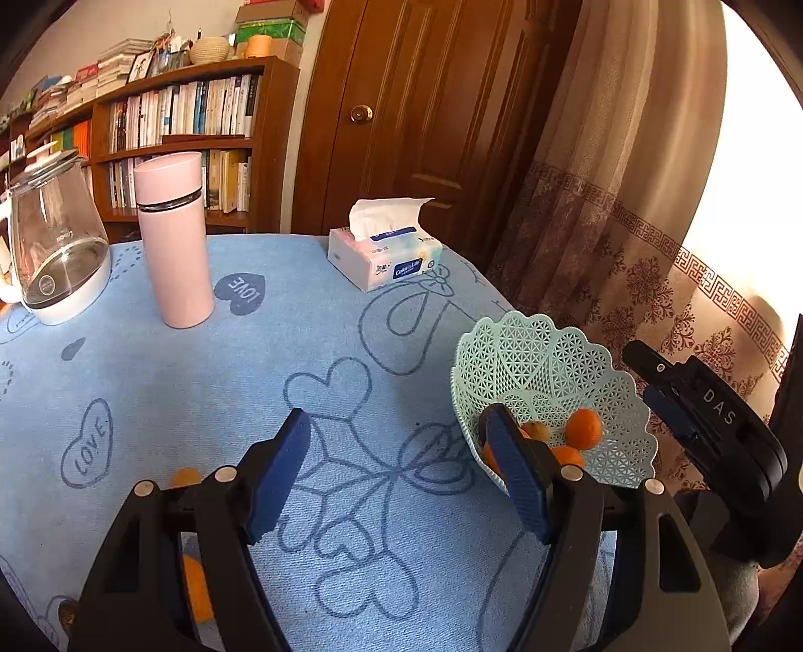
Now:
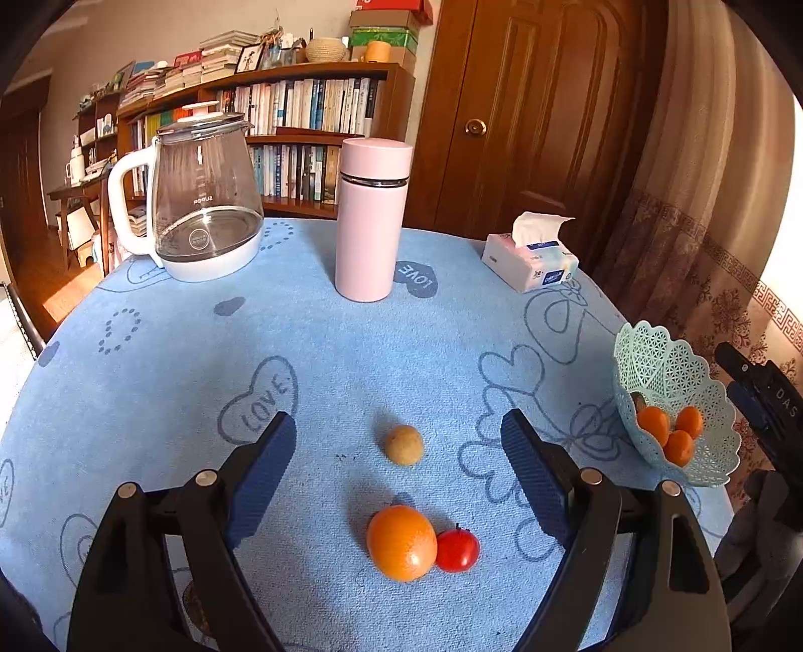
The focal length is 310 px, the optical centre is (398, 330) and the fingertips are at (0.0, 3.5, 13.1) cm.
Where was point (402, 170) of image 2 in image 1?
[192, 184]
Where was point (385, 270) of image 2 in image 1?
[197, 291]
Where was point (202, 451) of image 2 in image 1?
[51, 496]
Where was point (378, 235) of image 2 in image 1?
[178, 258]
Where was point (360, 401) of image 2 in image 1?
[159, 441]
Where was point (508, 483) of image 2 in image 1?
[305, 530]
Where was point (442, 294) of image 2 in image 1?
[265, 308]
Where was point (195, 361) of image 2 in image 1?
[44, 409]
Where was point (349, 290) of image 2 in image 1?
[169, 317]
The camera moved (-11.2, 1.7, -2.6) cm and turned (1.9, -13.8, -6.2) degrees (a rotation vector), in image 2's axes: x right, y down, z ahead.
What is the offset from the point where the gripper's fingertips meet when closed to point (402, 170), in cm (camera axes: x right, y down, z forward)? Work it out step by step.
Match in image 1: (192, 184)
Lens distortion: too large to triangulate
Estimated depth ≈ 24.6 cm
Right of the camera ≈ 0.4 cm
Down from the camera ≈ -14.1 cm
From the fingertips = (right, down, depth) − fingertips = (0.4, -14.1, 24.6) − (0.0, 3.5, 13.1) = (0.4, -17.6, 11.5) cm
Between the fingers? no
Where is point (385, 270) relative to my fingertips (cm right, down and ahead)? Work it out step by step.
Match in image 1: (197, 291)
Lens distortion: too large to triangulate
Estimated depth ≈ 31.3 cm
Right of the camera = (x − centre x) × depth ÷ focal length = (385 − 398) × 31.3 ÷ 310 = -1.3 cm
Down from the camera = (y − centre y) × depth ÷ focal length = (270 − 330) × 31.3 ÷ 310 = -6.1 cm
From the fingertips = (right, down, depth) − fingertips = (-1.3, -6.1, 31.3) − (0.0, 3.5, 13.1) = (-1.3, -9.6, 18.2) cm
Between the fingers? no
